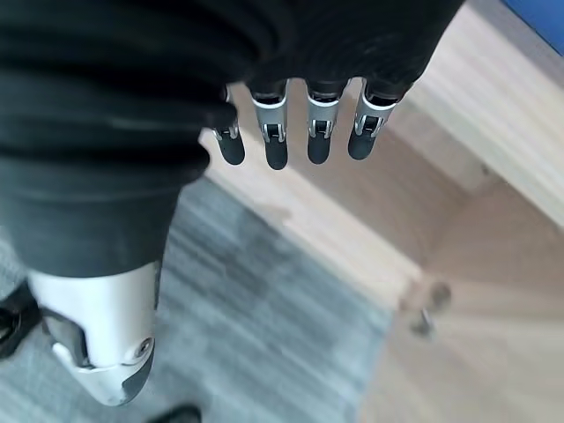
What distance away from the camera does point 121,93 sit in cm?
4.4

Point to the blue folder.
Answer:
(538,13)

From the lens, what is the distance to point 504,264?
15.19 inches

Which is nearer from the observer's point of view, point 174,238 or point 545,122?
point 545,122

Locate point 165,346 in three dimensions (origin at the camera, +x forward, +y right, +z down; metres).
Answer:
(0.508, -0.190, 0.226)

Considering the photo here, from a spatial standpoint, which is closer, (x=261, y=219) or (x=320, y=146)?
(x=320, y=146)

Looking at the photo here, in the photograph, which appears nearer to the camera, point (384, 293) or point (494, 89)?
point (494, 89)

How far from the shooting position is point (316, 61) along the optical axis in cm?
6.8

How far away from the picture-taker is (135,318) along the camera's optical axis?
0.367 feet

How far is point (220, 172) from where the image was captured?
1.786 feet

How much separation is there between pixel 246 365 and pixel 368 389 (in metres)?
0.231

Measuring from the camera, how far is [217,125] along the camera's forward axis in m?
0.062

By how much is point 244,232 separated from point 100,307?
0.487 m

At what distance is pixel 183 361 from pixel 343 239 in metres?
0.383

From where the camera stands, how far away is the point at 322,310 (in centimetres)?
58.1

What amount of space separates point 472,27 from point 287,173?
0.388 meters

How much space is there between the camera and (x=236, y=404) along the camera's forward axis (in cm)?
51.1

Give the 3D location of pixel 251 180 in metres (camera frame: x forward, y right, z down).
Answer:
(0.551, -0.033, -0.088)
